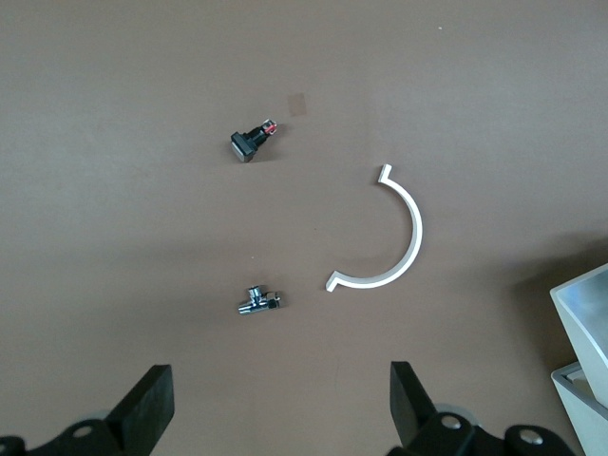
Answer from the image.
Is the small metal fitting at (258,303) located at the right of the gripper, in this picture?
no
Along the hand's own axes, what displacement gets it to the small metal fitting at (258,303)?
left: 60 millimetres, down: 73 millimetres and forward: 364 millimetres
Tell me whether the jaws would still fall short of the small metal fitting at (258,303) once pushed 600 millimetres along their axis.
no
